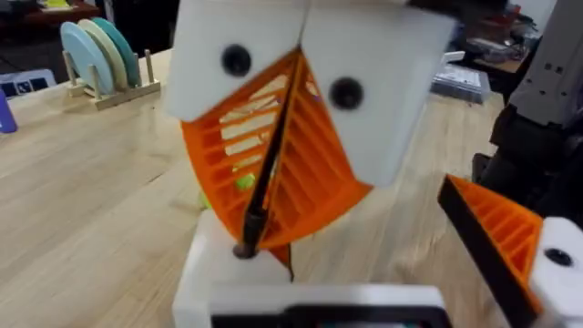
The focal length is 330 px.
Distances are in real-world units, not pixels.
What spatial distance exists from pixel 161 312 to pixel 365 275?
197 mm

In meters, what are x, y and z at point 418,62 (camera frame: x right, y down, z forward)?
(0.045, -0.036, 0.114)

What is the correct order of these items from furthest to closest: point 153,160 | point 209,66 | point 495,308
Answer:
point 153,160 → point 495,308 → point 209,66

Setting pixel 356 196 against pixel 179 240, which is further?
pixel 179 240

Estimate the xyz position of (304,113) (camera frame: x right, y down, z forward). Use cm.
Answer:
(0.7, -2.3, 14.2)

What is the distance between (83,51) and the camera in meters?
0.501

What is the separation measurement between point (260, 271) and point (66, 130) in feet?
1.492

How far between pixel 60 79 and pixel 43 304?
59.97 inches

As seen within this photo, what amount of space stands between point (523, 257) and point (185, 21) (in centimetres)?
17.2

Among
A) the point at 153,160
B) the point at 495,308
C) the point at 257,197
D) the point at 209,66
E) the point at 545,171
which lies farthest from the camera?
the point at 153,160

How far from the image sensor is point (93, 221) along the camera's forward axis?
353 millimetres

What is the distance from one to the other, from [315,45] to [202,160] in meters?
0.074

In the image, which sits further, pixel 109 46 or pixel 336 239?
pixel 109 46

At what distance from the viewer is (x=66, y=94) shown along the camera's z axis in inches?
22.17

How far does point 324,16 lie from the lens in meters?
0.118

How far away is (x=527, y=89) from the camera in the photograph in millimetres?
358

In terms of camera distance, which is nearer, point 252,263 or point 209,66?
point 209,66

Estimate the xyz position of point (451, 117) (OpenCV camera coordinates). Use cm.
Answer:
(33.8, -10.3, 69.0)

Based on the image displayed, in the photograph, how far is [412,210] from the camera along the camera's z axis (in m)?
0.436

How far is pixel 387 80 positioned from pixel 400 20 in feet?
0.065

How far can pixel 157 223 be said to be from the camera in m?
0.362

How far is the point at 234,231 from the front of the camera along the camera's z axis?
164 millimetres

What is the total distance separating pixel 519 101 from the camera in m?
0.368
